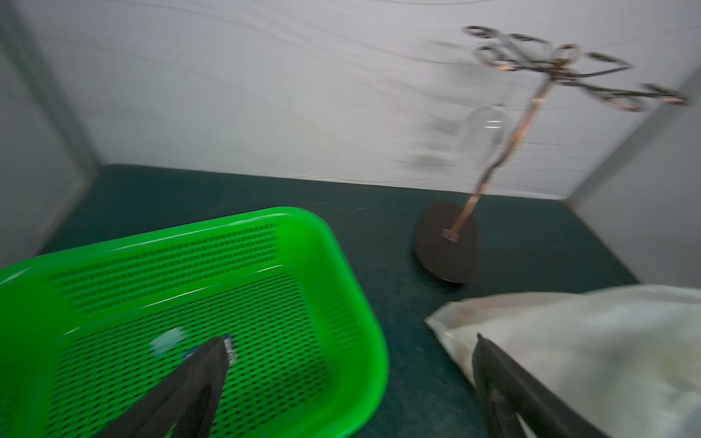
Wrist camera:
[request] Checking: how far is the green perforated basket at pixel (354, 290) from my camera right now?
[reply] 29.8 cm.
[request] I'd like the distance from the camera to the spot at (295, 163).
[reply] The depth is 53.1 cm.
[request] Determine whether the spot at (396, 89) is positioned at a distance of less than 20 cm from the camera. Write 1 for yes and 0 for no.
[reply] 0
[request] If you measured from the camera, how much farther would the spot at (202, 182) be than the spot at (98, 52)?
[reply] By about 15.2 cm.
